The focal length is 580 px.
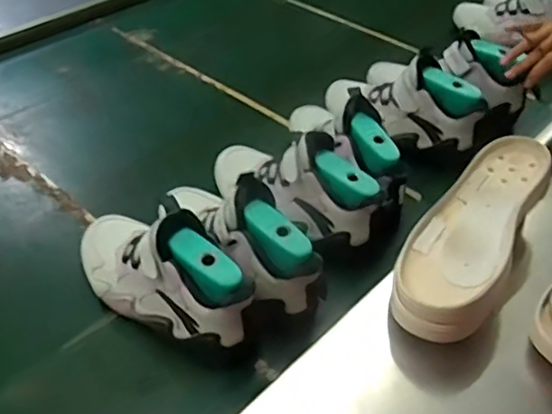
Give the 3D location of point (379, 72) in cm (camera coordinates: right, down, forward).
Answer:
(15.1, -19.5, 84.0)

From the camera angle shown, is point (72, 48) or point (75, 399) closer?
point (75, 399)

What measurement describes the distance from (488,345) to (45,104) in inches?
27.93

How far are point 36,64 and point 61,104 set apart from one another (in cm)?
13.5

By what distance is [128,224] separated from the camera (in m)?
0.619

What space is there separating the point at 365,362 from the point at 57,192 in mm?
438

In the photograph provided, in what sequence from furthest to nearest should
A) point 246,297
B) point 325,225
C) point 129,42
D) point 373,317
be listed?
point 129,42, point 325,225, point 373,317, point 246,297

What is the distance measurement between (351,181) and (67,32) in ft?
2.433

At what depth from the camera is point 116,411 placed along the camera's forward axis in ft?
1.744

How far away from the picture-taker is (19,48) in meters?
1.060

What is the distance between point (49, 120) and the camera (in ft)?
2.809

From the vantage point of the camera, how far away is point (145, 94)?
0.908 meters

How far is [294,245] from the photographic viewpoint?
20.44 inches

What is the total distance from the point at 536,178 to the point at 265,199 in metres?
0.283

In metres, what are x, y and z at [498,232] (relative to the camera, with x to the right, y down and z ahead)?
(0.217, 0.025, 0.558)

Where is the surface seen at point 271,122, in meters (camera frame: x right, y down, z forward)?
(-0.006, -0.121, 0.832)

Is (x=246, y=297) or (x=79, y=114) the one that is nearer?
(x=246, y=297)

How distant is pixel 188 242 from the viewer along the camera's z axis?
511 millimetres

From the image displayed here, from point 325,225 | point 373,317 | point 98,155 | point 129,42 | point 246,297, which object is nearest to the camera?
point 246,297

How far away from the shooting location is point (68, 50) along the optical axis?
1.009 meters

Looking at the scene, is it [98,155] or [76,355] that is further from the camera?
[98,155]

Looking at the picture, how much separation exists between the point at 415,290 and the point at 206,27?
0.825m

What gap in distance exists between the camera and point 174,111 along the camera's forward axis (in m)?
0.875
